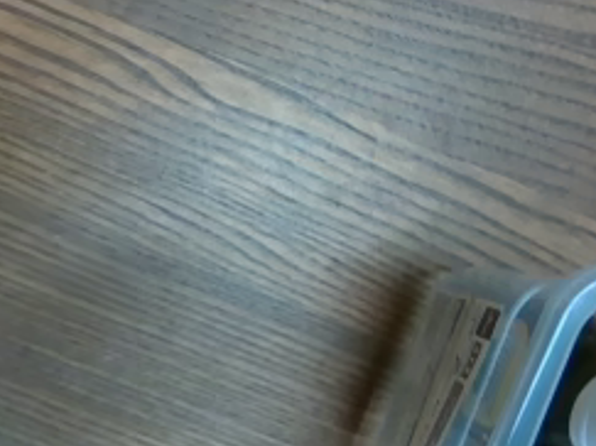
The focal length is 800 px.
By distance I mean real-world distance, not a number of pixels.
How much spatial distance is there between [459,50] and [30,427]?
0.209 metres

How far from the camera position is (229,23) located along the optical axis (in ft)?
0.948

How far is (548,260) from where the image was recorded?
0.326m

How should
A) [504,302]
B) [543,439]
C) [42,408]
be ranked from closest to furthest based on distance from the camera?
[543,439] → [504,302] → [42,408]

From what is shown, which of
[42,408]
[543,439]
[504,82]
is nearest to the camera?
[543,439]

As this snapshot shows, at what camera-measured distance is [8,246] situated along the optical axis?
0.892ft

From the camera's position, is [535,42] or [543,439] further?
[535,42]

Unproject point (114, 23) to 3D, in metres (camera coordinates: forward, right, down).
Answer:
(0.278, -0.065, -0.070)

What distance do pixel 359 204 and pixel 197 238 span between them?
0.061 meters

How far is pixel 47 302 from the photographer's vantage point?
27.6 cm

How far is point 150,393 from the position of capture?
0.288 m

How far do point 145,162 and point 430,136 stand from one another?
0.105 metres

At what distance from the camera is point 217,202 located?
291mm

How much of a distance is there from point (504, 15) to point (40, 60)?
16.9 cm

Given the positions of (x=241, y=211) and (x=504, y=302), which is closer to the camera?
(x=504, y=302)

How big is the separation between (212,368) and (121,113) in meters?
0.099

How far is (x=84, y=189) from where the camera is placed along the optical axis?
278mm

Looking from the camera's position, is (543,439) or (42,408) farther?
(42,408)

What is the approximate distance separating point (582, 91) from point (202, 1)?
0.479 ft

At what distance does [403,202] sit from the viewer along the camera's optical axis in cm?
31.0

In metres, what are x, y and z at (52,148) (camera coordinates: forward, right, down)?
(0.274, -0.087, -0.027)

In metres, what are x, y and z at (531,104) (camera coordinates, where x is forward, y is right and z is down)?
(0.321, 0.083, -0.043)

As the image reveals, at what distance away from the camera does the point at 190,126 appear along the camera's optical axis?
28.7cm
